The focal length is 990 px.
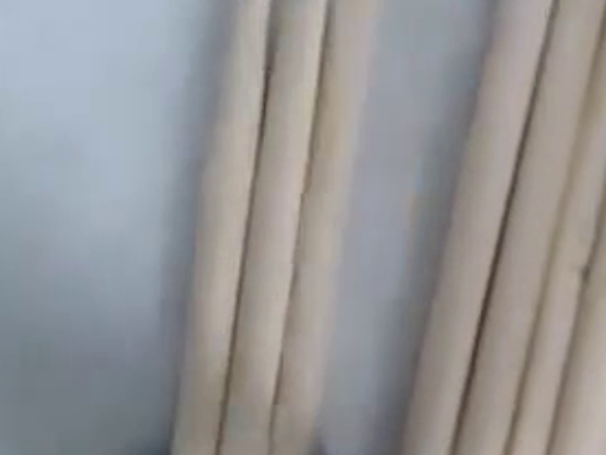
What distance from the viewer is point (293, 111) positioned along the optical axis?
132 millimetres

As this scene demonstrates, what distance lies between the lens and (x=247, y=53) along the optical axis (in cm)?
13.1

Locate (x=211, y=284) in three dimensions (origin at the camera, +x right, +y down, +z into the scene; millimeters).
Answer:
(-12, 8, 134)

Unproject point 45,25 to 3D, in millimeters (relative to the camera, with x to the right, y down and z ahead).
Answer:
(-33, -26, 128)

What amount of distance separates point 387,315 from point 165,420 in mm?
35

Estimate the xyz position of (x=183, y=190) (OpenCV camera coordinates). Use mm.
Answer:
(-16, -5, 135)

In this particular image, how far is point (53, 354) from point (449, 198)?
0.059m

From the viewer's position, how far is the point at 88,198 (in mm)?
133

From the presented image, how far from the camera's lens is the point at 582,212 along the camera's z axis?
13.9 centimetres

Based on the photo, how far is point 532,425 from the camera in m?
0.142

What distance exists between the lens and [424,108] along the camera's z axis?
13.7 cm

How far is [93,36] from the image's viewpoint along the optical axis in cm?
13.0

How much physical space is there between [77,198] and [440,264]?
0.168 ft

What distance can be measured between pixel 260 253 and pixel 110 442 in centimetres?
3.6

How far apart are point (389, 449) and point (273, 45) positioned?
60 mm

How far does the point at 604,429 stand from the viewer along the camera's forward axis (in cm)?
14.1

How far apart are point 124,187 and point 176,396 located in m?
0.031

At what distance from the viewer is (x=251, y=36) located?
131 millimetres
